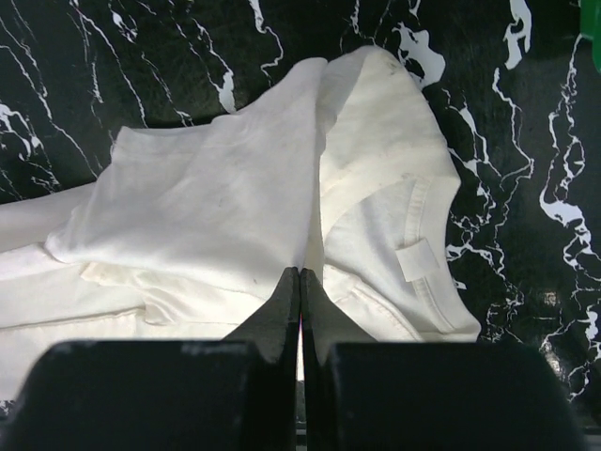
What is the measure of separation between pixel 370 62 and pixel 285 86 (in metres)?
0.053

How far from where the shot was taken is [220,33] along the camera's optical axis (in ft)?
0.759

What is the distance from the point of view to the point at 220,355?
33mm

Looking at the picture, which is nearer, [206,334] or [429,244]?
[429,244]

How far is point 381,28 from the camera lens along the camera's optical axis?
0.214m

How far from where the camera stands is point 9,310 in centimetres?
41.4

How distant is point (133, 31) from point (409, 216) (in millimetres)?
225

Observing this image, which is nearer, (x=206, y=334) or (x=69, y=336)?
(x=206, y=334)

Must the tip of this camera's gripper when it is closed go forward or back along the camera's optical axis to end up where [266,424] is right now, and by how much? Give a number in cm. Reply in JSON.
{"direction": "back", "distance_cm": 9.4}

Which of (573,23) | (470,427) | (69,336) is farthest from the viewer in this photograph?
(69,336)

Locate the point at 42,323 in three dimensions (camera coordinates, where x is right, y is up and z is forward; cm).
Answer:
(-29.9, -10.8, 41.5)

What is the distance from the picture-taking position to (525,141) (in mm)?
229

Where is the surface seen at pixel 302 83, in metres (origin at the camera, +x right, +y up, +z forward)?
(-0.001, 0.085, 0.213)

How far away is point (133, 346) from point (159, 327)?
1.193ft

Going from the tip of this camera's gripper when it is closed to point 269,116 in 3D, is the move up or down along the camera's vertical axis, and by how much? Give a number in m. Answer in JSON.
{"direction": "up", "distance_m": 0.092}

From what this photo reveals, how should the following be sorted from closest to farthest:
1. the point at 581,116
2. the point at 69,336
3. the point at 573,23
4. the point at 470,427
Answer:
the point at 470,427 → the point at 573,23 → the point at 581,116 → the point at 69,336

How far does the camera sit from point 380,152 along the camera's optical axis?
23.9 cm

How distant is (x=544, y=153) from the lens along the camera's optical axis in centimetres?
23.1

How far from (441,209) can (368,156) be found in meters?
0.064

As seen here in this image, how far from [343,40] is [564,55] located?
0.409ft

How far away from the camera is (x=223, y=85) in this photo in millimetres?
247

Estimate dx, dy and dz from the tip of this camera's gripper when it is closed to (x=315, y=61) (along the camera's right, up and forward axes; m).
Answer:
(0.008, 0.117, 0.064)

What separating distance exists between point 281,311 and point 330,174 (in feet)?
0.558

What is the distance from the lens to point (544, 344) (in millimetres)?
303

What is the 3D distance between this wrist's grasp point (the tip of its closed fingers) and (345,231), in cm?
13.9

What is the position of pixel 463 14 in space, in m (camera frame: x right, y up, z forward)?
(0.089, 0.120, 0.203)

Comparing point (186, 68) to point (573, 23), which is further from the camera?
point (186, 68)
